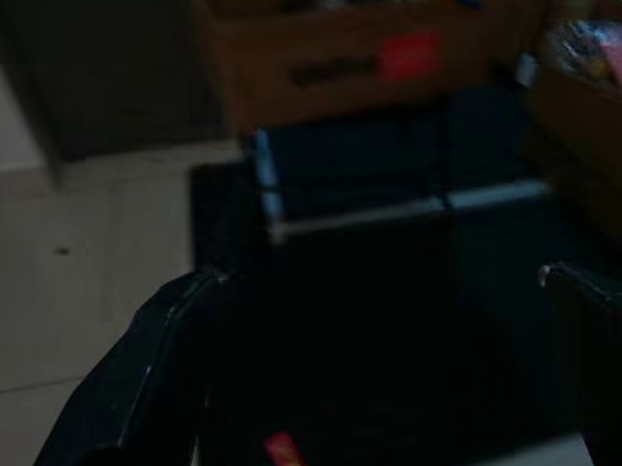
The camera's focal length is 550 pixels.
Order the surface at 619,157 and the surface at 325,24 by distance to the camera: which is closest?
The surface at 325,24

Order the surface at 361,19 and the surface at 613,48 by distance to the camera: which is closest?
The surface at 361,19

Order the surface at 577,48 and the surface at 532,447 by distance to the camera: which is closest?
The surface at 532,447

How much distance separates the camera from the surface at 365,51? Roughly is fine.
~80 cm

